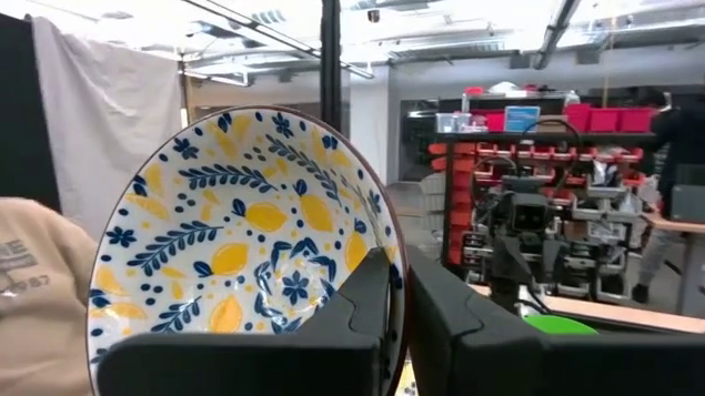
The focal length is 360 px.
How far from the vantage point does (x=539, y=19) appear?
4.150 m

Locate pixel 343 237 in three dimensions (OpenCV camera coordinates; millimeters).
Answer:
(-3, 16, 141)

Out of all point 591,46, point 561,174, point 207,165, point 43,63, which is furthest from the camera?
point 591,46

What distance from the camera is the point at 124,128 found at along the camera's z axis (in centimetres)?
307.2

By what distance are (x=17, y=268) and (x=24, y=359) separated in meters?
0.158

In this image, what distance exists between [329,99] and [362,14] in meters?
4.449

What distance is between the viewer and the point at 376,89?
5.144 metres

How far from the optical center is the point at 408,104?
5.019m

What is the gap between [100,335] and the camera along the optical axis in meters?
0.134

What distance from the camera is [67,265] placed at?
28.27 inches

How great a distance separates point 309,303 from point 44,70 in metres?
3.392

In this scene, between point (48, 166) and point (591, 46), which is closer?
point (48, 166)

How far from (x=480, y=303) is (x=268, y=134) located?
0.321 feet

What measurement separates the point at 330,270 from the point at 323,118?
2.074ft

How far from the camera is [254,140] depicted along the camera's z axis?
0.139 metres

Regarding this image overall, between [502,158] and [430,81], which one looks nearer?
[502,158]

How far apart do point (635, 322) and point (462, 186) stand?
6.370ft

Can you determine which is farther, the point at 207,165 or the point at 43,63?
the point at 43,63

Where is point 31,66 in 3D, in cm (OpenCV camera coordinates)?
(-222.2, -91.5, 249.5)

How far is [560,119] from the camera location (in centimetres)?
214.1

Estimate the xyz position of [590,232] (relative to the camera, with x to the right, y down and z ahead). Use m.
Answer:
(1.415, 0.205, 2.116)

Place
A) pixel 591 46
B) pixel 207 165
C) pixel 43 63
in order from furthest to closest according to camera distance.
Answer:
pixel 591 46
pixel 43 63
pixel 207 165

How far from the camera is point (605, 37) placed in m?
4.123
